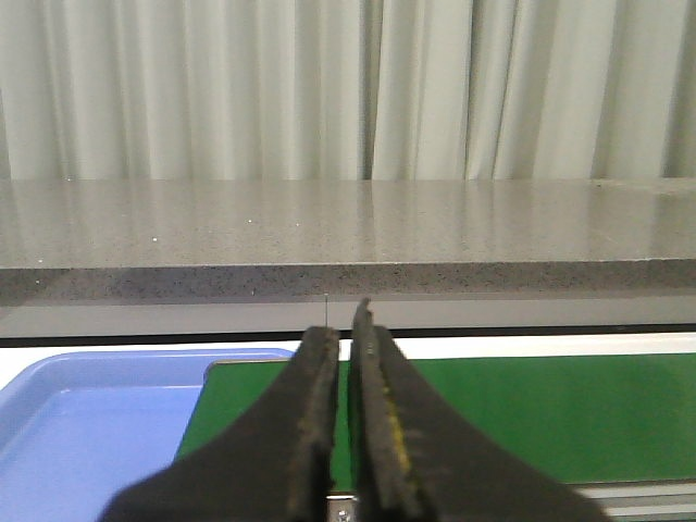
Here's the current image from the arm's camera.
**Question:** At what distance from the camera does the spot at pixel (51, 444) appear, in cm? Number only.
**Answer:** 44.3

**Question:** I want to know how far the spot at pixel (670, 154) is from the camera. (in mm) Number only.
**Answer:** 1236

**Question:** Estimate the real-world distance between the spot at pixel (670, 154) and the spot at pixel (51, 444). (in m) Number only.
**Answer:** 1.313

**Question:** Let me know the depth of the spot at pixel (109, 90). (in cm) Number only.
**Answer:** 117.0

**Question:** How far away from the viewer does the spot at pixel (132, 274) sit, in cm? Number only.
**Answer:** 60.1

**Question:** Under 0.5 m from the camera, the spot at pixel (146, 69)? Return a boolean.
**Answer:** false

